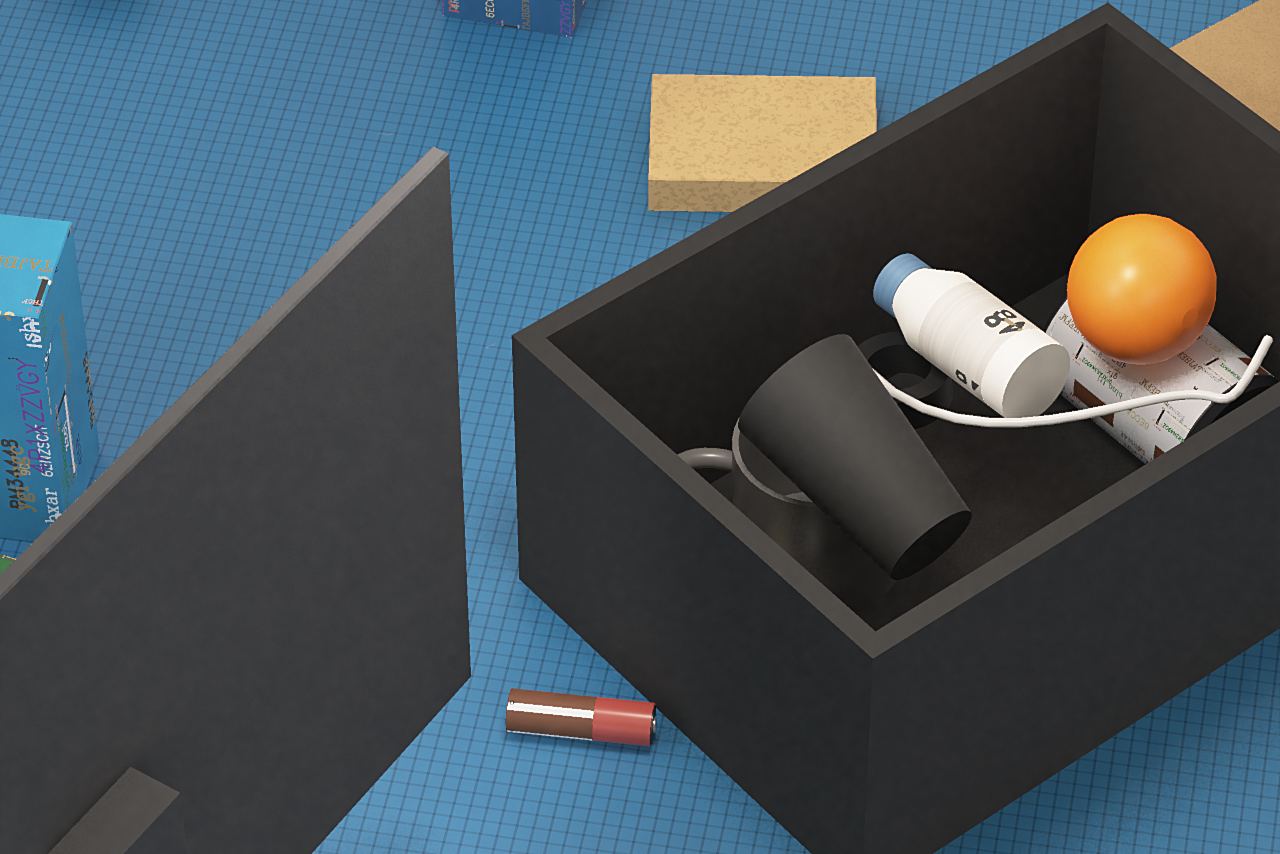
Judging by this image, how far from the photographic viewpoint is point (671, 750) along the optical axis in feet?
7.493

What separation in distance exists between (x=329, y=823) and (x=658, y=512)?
0.222 m

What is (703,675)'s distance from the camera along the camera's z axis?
224.4 cm

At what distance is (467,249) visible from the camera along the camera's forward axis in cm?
252.6

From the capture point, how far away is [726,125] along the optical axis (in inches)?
100.72

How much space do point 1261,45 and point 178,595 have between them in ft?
3.018

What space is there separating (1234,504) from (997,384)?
0.125m

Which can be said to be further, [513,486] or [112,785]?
[513,486]

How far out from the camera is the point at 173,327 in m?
2.486

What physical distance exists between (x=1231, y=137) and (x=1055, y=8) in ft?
1.072

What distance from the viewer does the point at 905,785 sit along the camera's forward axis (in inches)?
85.97

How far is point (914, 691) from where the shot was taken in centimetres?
213.9

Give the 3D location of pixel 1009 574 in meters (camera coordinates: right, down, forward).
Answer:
(0.165, 0.066, 2.133)

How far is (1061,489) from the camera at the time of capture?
2.399 m

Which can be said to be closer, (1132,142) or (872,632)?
(872,632)

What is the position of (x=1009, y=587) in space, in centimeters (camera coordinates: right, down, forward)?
(16.6, 7.2, 214.0)

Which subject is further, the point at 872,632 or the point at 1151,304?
the point at 1151,304

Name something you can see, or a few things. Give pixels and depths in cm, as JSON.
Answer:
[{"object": "battery", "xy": [581, 717], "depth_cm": 227.4}]
